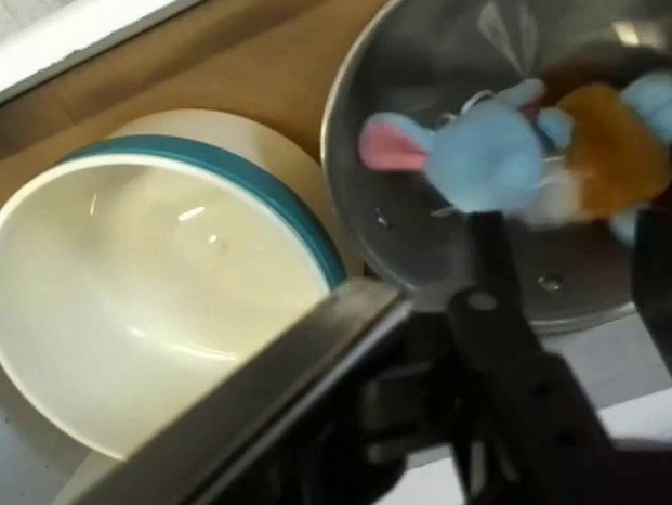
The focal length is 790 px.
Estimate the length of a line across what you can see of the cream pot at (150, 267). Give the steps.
Real size ≈ 12.7 cm
Edges: (0, 364), (289, 141)
Size in the image = √((289 − 0)² + (364 − 141)²) = 365 px
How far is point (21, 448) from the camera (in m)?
0.32
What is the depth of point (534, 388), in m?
0.10
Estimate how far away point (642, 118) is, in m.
0.26
